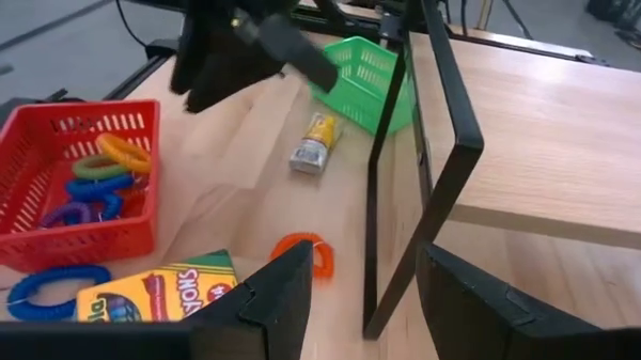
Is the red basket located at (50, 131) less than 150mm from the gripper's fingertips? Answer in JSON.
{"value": false}
